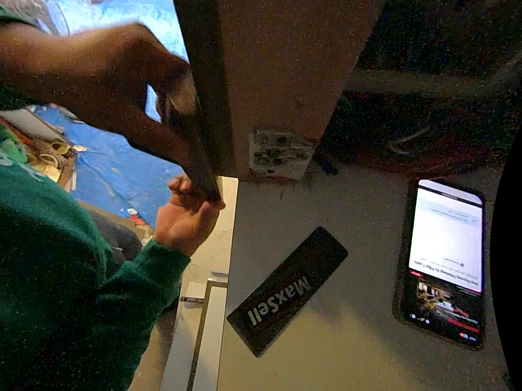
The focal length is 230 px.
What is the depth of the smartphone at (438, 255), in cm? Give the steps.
Opposite edges: (455, 185), (437, 335)
Actual size parallel to the image plane ~ 15.5 cm
Size in pixels = sqrt((455 - 437)**2 + (335 - 185)**2) = 151 px
Depth = focal length * actual size / size in pixels = 230 * 15.5 / 151 = 23.6 cm
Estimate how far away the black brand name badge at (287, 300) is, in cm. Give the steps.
Opposite edges: (240, 338), (338, 241)
Actual size parallel to the image plane ~ 13.7 cm
Size in pixels = sqrt((338 - 240)**2 + (338 - 241)**2) = 138 px
Depth = focal length * actual size / size in pixels = 230 * 13.7 / 138 = 22.8 cm
